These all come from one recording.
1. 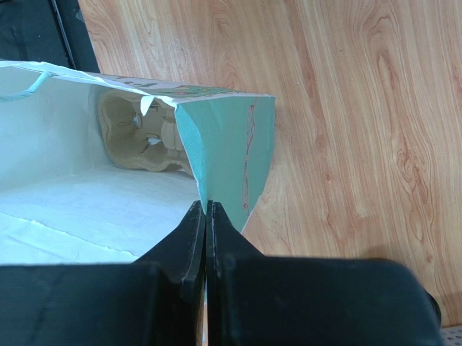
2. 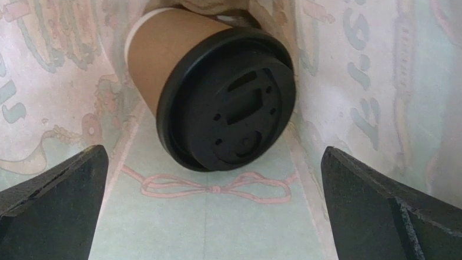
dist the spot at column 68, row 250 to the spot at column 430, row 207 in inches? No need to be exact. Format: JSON {"estimate_in": 4}
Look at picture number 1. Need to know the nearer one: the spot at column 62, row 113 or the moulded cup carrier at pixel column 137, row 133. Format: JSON {"estimate": "spot at column 62, row 113"}
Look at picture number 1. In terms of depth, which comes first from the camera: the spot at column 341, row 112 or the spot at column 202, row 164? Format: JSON {"estimate": "spot at column 202, row 164"}
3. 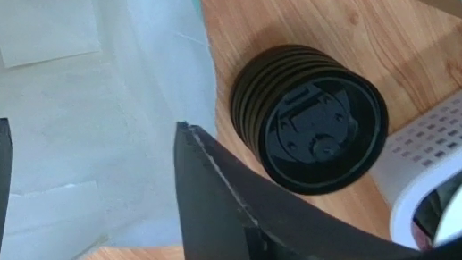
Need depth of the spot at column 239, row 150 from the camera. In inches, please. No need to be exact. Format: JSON {"estimate_in": 19}
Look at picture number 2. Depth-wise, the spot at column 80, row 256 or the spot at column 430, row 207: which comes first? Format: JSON {"estimate": "spot at column 430, row 207"}
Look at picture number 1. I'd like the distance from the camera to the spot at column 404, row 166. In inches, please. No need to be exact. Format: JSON {"estimate_in": 17}
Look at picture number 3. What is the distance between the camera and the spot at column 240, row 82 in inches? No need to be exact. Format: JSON {"estimate_in": 17}
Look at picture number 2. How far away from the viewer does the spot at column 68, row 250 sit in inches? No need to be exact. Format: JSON {"estimate_in": 4}
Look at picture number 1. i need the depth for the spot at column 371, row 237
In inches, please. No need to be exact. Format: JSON {"estimate_in": 18}
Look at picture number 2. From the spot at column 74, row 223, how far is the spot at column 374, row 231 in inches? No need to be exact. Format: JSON {"estimate_in": 3}
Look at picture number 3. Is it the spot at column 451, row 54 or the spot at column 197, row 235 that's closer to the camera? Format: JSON {"estimate": "spot at column 197, row 235"}
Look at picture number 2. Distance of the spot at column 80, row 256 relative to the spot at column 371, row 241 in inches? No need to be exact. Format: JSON {"estimate_in": 3}
